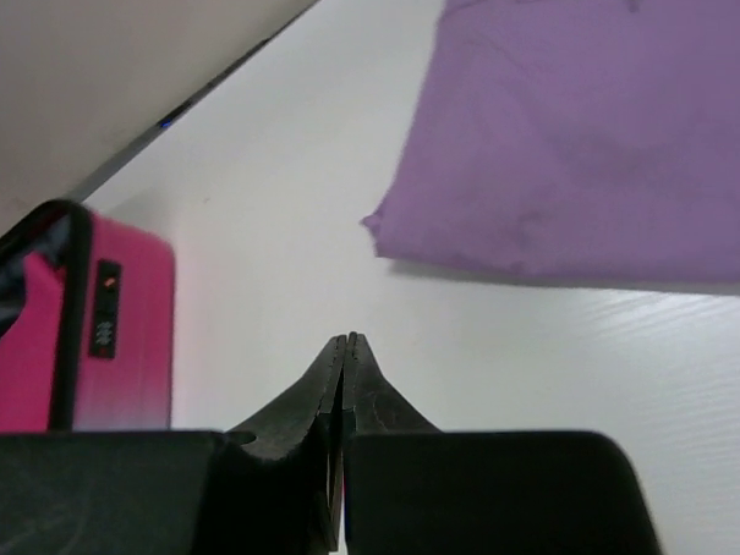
Given the purple cloth at (x=584, y=121) and point (x=20, y=91), the farther one from the lens is point (x=20, y=91).
The estimated depth of the luggage at (x=107, y=322) from the camera is 45.0 centimetres.
The estimated depth of point (x=377, y=449) from the camera is 3.3 centimetres.
The luggage at (x=107, y=322) lies at a distance from the purple cloth at (x=584, y=121) of about 43.0 centimetres.
The image puts point (x=614, y=267) at a depth of 25.6 centimetres.
